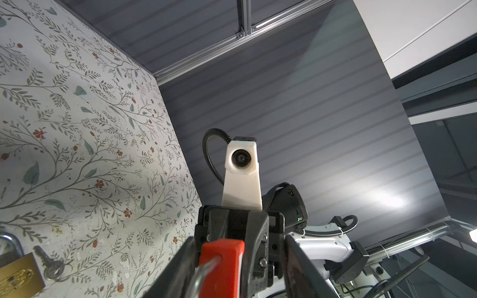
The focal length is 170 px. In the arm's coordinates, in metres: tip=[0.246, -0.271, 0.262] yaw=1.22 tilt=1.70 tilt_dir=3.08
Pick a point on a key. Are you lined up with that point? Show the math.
Key: pixel (55, 266)
Going straight down, the gripper lands at: (237, 246)
Offset right in the picture ≈ -0.004 m
Offset up in the picture ≈ 0.102 m (measured in the arm's xy plane; from this camera angle, the point appears below the landing spot)
Picture right, in the arm's axes = (cos(yaw), sin(yaw)) = (cos(1.22), sin(1.22)) = (0.344, 0.939)
Picture up, in the arm's axes = (-sin(yaw), cos(yaw)) = (-0.939, 0.344)
Move = offset right × picture right + offset up × picture up = -0.004 × (0.344, 0.939) + 0.102 × (-0.939, 0.344) = (-0.097, 0.031) m
New position = tip + move = (0.246, -0.271) + (-0.097, 0.031) = (0.149, -0.240) m
Length of the move = √((-0.097)² + 0.031²) = 0.102 m
Lined up (within 0.02 m)? 0.102 ≥ 0.02, so no
